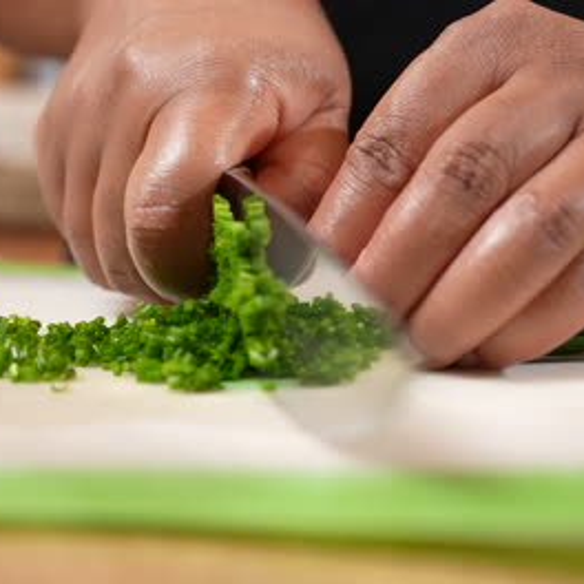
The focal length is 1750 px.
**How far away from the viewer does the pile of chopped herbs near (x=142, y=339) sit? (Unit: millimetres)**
approx. 500 mm

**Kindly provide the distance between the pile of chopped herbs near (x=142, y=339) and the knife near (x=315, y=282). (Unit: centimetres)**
approx. 6.8 cm

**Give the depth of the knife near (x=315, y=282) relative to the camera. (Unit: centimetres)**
approx. 45.4 cm

